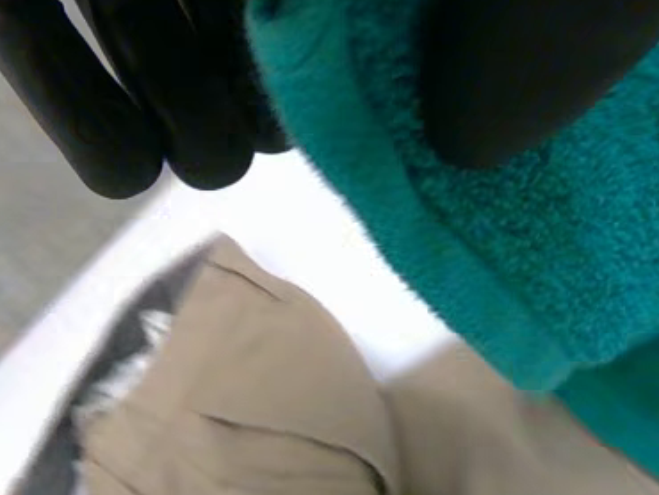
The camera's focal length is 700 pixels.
The range from the camera to point x=27, y=349 is 0.658 m.
The difference in camera distance, point x=232, y=246 minus point x=127, y=469, is 0.095 m.
Point x=421, y=417 has a depth from the camera of 0.339 m.
Looking through the camera, point x=132, y=241 is about 0.648 m away.
The estimated depth of point x=4, y=371 from the camera is 0.660 m.
Measured in 3D, the distance from point x=421, y=417 to point x=127, y=469 is 0.154 m.
